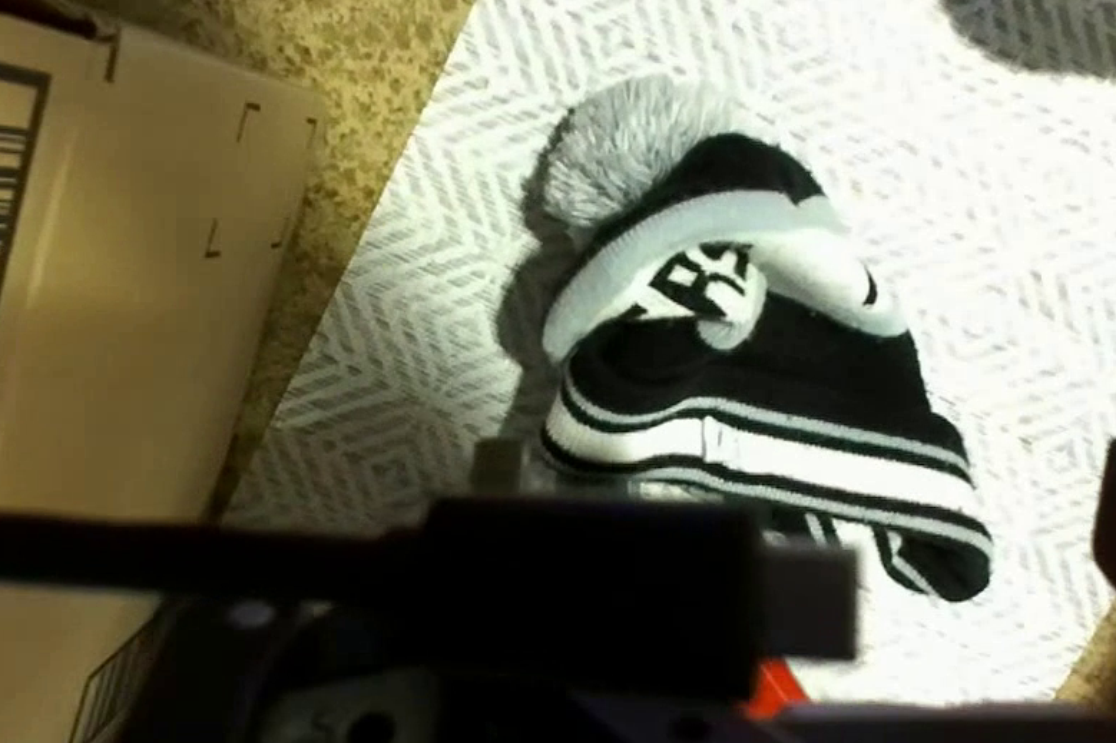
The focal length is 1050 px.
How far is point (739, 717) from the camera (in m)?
0.087
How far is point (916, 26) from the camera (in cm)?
42.6
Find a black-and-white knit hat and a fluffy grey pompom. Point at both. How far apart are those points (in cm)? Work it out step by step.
Black-and-white knit hat: at (729, 342), depth ~ 35.5 cm
Fluffy grey pompom: at (633, 128), depth ~ 37.8 cm
Offset in the image plane ~ 8.4 cm
Depth offset = 37.8 - 35.5 = 2.3 cm
Distance = sqrt(offset in the image plane**2 + depth offset**2) = sqrt(8.4**2 + 2.3**2) = 8.7 cm
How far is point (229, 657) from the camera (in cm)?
10.0
